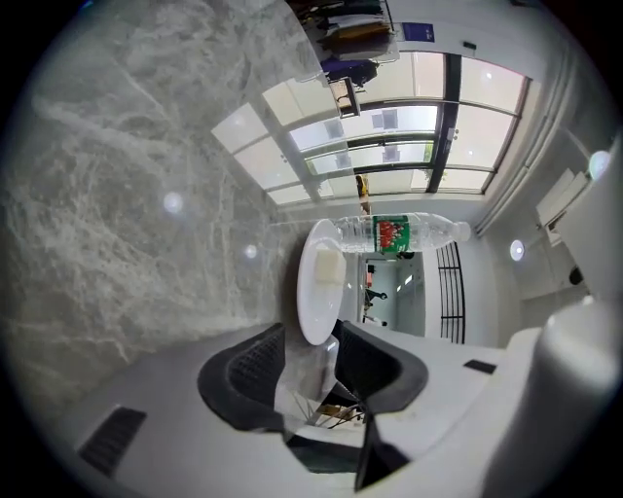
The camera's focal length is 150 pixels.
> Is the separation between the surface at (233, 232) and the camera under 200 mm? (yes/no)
Yes.
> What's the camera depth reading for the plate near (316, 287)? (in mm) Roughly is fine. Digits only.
179
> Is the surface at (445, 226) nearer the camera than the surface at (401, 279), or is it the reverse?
surface at (445, 226)
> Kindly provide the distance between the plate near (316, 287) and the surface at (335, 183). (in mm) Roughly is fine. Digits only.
215
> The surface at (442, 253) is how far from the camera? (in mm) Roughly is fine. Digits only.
3867
